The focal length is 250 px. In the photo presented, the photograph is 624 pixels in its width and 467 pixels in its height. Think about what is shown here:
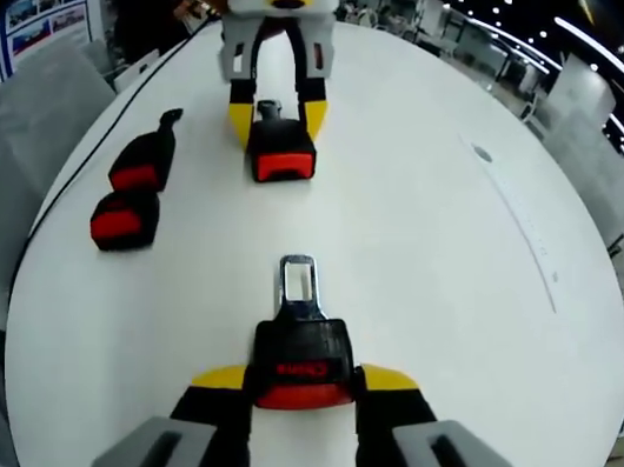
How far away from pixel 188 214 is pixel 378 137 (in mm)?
218

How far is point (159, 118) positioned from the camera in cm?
25.1

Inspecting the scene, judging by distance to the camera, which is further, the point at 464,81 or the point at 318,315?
the point at 464,81

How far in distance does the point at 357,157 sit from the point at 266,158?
0.326 feet

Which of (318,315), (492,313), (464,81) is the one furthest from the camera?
(464,81)

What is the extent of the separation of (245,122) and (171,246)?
0.118 metres

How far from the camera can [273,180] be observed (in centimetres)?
19.7

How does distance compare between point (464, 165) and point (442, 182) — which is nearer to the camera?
point (442, 182)

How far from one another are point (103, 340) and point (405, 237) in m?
0.235

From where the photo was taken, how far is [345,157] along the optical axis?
23.4 cm

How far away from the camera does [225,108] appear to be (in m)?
0.267

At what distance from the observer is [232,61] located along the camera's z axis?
0.163m

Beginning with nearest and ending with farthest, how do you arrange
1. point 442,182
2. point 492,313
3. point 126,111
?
point 492,313
point 442,182
point 126,111

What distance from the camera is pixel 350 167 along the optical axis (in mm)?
226

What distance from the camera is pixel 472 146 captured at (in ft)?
1.055

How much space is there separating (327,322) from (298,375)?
0.105 ft

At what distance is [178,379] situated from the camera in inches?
4.30

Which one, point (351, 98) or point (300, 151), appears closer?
point (300, 151)

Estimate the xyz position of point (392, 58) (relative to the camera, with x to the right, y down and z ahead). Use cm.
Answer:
(25.0, -53.5, 58.8)

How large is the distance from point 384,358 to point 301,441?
0.071 m

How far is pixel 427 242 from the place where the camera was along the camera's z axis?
0.190m

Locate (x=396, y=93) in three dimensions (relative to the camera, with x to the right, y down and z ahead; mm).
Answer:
(152, -252, 376)

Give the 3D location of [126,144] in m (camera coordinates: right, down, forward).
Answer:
(-0.212, -0.112, 0.218)
